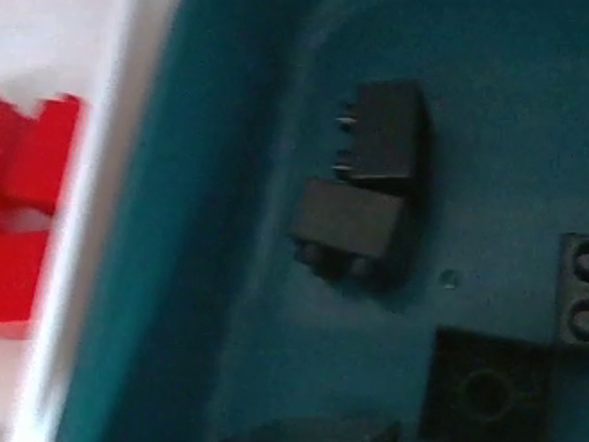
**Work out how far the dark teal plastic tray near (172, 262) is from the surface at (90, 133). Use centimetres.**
approximately 4.5 centimetres

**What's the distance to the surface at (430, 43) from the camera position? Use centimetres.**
approximately 24.5 centimetres

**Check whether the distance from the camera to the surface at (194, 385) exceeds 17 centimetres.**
yes

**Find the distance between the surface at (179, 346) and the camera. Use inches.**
approximately 8.4 inches

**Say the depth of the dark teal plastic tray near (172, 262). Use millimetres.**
approximately 209 millimetres

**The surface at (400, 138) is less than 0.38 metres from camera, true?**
yes

